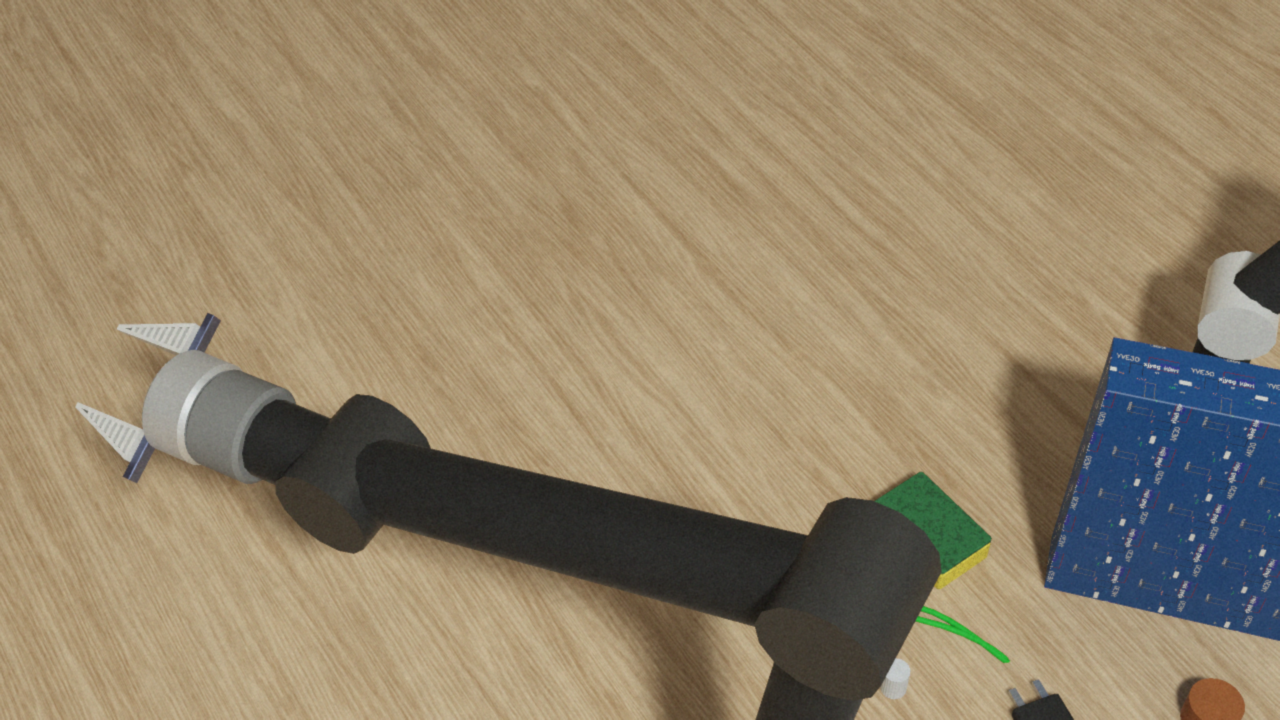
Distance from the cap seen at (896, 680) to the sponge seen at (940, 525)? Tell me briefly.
roughly 0.16 meters

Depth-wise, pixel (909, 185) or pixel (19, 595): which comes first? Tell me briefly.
Going with pixel (19, 595).

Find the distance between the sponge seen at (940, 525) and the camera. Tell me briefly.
Somewhere near 1.42 meters.

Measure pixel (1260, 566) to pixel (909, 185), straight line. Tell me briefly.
That's roughly 0.60 meters.

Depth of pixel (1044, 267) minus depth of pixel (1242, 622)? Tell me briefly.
My estimate is 0.29 meters.

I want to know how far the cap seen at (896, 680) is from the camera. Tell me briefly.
Roughly 1.32 meters from the viewpoint.

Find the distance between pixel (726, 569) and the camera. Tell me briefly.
Somewhere near 0.84 meters.

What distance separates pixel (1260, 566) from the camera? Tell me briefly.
It's roughly 1.30 meters from the lens.

